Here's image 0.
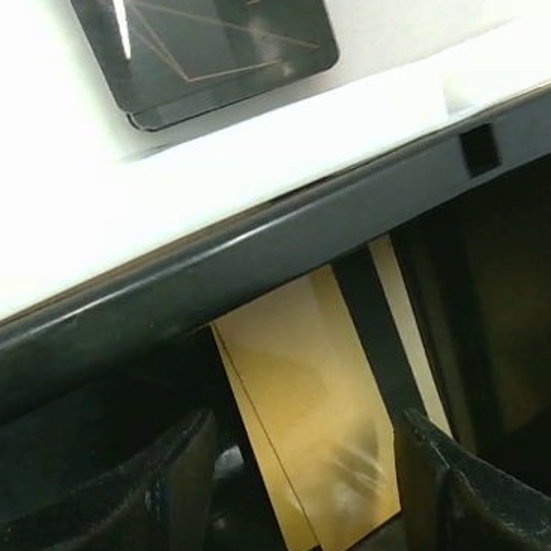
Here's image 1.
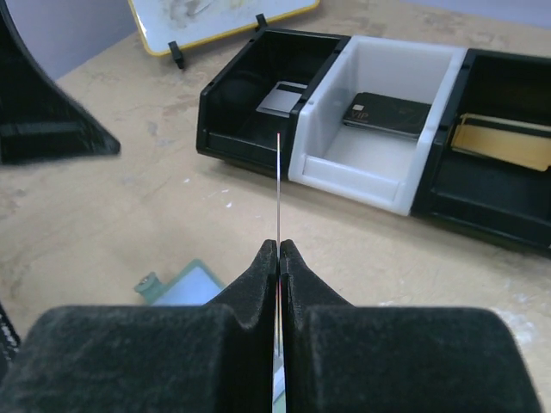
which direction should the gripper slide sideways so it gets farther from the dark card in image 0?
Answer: right
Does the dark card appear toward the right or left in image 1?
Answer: right
